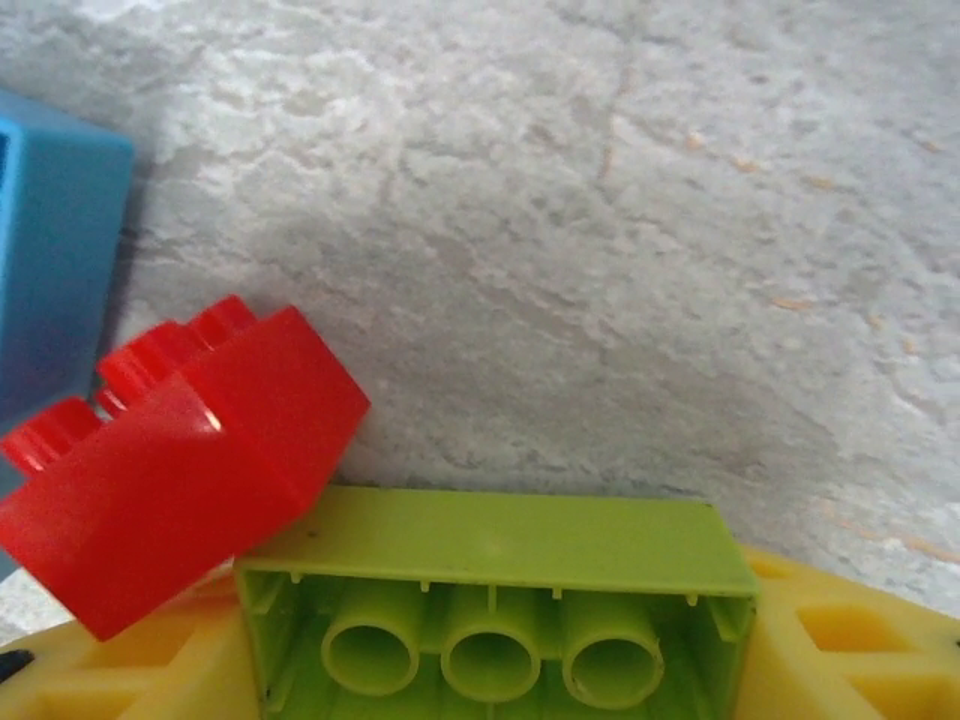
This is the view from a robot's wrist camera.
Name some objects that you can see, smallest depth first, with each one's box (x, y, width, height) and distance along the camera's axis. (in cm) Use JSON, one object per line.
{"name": "red toy brick", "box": [0, 297, 369, 342], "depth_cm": 5.8}
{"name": "blue toy brick", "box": [0, 90, 134, 344], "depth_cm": 6.5}

